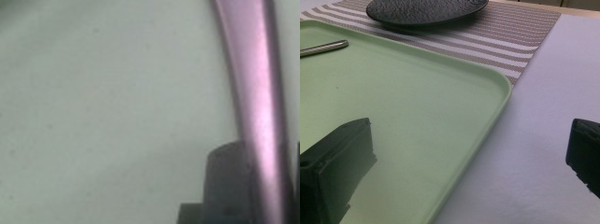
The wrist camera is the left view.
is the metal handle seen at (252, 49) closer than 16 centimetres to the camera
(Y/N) Y
